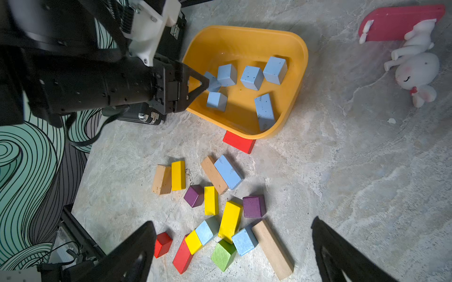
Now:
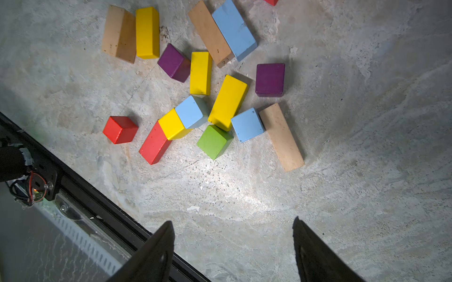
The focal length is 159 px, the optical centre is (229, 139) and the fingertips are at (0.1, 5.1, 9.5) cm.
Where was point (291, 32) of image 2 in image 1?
[263, 168]
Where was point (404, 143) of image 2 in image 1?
[367, 248]
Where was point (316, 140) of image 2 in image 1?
[299, 248]
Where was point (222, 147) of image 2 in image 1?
[228, 260]
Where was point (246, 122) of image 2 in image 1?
[241, 240]
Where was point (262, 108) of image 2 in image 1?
[254, 223]
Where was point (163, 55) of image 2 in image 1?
[187, 193]
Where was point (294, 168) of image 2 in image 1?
[286, 276]
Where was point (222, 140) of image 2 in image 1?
[228, 255]
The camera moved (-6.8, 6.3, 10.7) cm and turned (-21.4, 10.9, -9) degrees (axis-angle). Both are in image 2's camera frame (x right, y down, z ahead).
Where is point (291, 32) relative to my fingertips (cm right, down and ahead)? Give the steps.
Match in image 1: (263, 168)
Lens distortion: small, but non-square pixels can throw off triangulation
Depth by eye ~ 18.7 cm
Right of the camera ~ 7.3 cm
Down from the camera ~ -11.8 cm
From the fingertips = (right, down, depth) - fingertips = (7.3, -11.8, 18.7) - (0.1, 5.1, 9.5) = (7.2, -16.9, 9.2) cm
Between the fingers? no
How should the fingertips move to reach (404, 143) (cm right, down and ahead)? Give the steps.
Match in image 1: (367, 248)
Lens distortion: small
Without the rotation = (367, 248) rotated by (21.4, -10.9, 9) degrees = (296, 181)
Shift in x = 296 - 404 = -108 px
Pixels from centre = 296 - 229 = 67 px
Depth = (focal length * move right - pixels from centre * move ahead) / shift = (159 * (-6.8) - 67 * 10.7) / (-108) = (-1081.2 - 716.9) / (-108) = -1798.1 / (-108) = 16.6 cm
Right of the camera = (x - centre x) * depth / focal length = (404 - 229) * 16.6 / 159 = 18.3 cm
Down from the camera = (y - centre y) * depth / focal length = (143 - 139) * 16.6 / 159 = 0.4 cm
From the fingertips = (right, down, depth) - fingertips = (18.3, 0.4, 16.6) - (0.1, 5.1, 9.5) = (18.2, -4.7, 7.1) cm
Between the fingers? no
